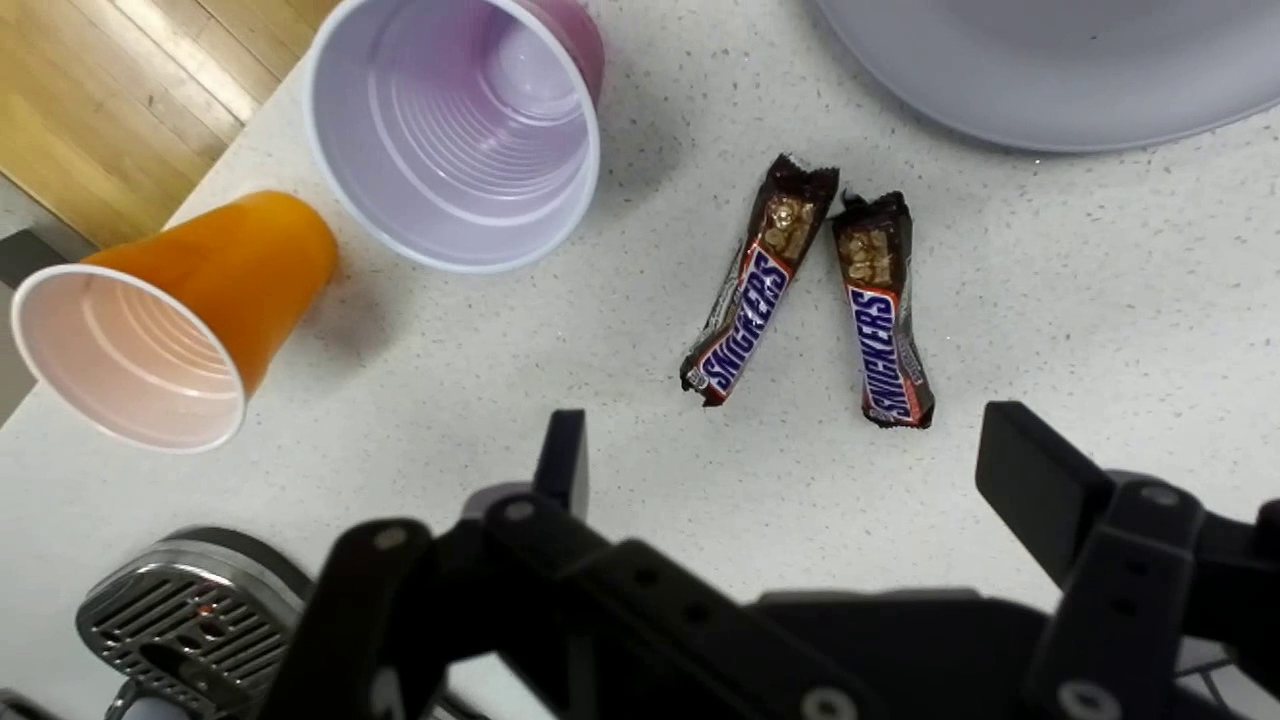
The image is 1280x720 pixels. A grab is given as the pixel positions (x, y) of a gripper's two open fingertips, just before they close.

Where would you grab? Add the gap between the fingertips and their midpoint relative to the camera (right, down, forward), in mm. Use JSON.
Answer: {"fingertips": [[710, 264], [791, 298]], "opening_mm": 45, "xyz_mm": [52, -35, 362]}

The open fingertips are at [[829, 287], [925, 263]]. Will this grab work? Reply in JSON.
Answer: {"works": true}

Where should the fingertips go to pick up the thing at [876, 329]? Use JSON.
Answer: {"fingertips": [[829, 319], [930, 301]]}

